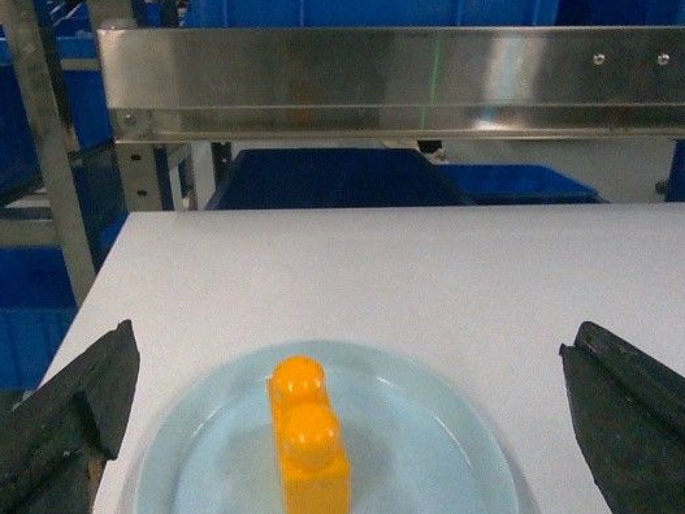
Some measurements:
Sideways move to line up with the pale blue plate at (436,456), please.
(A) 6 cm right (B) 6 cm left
A
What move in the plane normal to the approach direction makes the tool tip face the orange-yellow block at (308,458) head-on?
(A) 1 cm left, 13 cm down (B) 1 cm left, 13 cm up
A
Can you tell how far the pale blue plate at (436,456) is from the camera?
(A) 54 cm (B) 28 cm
B
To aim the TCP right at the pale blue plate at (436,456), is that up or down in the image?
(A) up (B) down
B
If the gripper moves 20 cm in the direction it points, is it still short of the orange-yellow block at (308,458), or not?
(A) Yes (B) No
B
